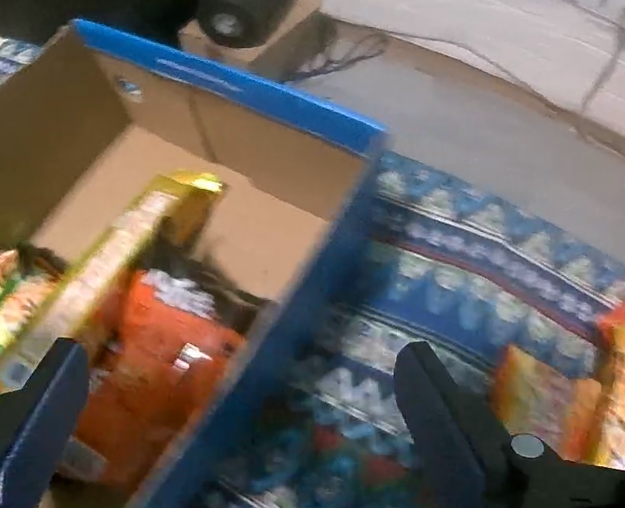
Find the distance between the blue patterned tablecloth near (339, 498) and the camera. around 23.5cm
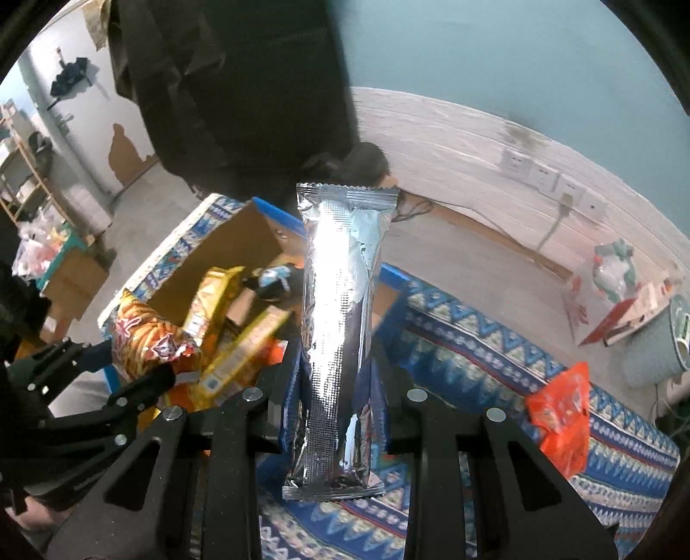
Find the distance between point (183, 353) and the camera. around 14.3cm
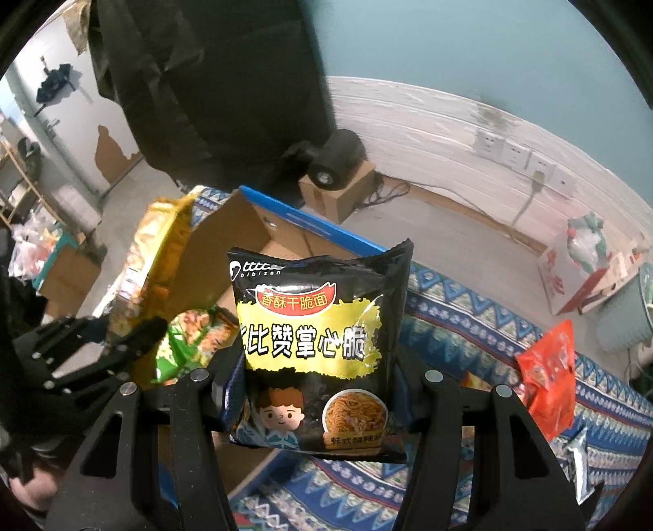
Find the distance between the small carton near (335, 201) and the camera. around 80.8cm
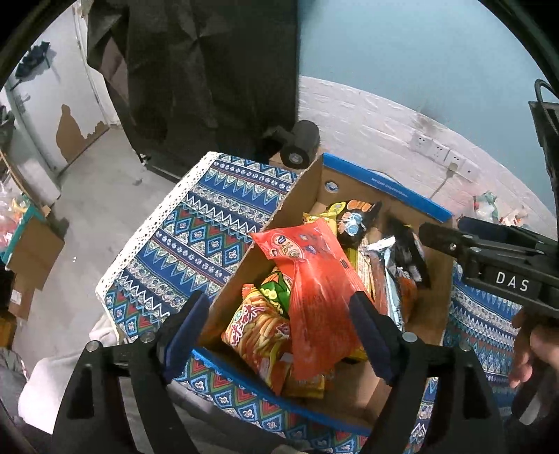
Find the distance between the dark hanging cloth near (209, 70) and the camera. around 37.2cm
